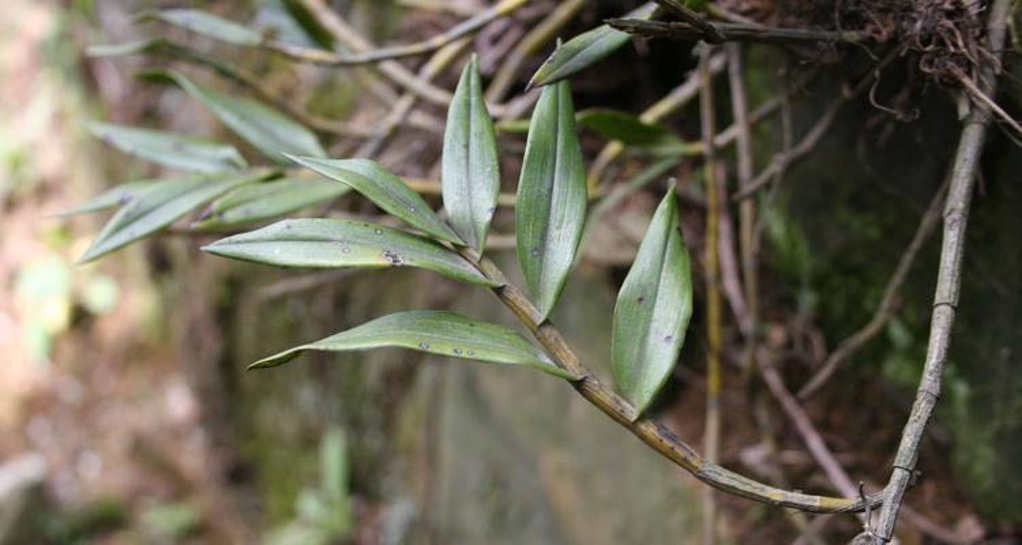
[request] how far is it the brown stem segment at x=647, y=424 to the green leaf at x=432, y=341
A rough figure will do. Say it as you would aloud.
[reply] Two inches.
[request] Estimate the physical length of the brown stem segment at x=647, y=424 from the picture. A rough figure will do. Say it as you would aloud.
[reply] Four inches.
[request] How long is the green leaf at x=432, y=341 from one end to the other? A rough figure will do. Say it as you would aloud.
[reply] Three inches.
